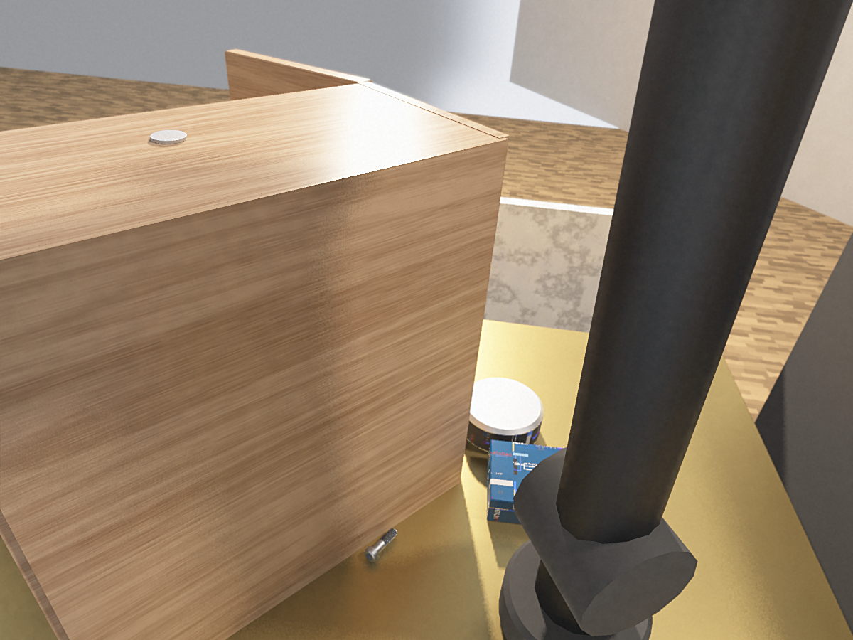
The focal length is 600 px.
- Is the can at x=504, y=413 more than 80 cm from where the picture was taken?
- no
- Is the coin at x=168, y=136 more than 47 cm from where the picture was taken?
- no
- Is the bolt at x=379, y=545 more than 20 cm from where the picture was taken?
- yes
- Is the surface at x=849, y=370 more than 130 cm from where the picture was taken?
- no
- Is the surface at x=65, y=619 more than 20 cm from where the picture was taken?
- yes
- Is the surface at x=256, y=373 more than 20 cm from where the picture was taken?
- yes
